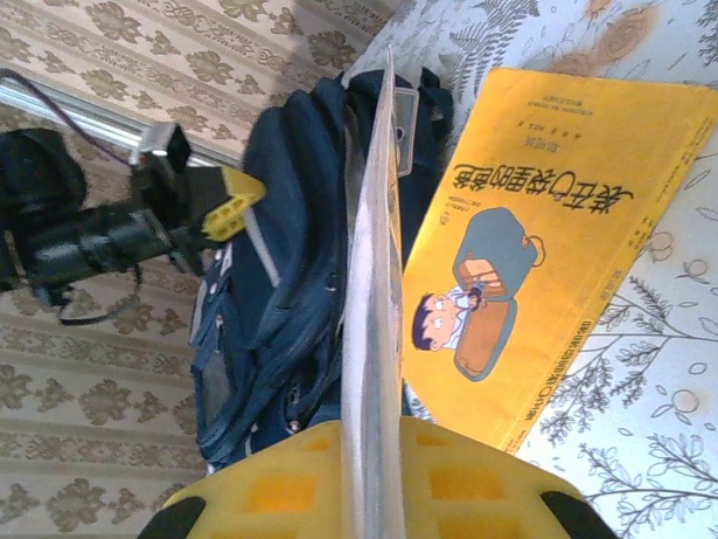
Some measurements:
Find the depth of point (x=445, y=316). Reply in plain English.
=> In this image, the depth of point (x=445, y=316) is roughly 11.5 inches.
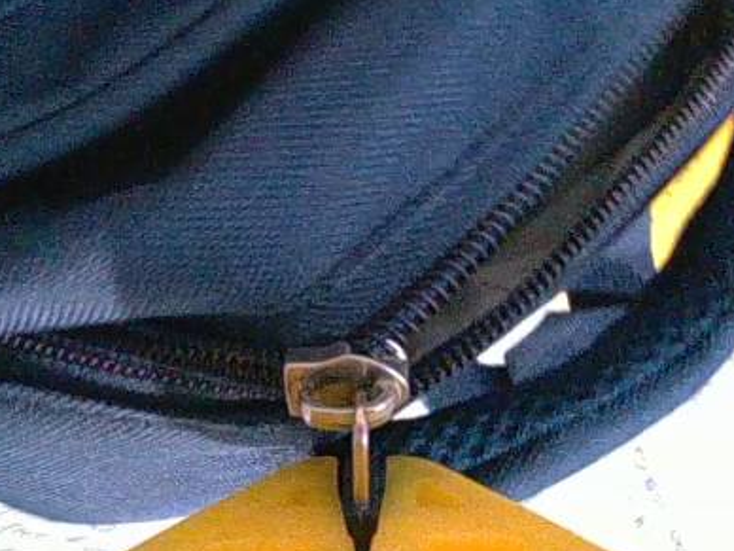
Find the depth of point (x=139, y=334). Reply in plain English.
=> In this image, the depth of point (x=139, y=334) is roughly 3.3 inches.
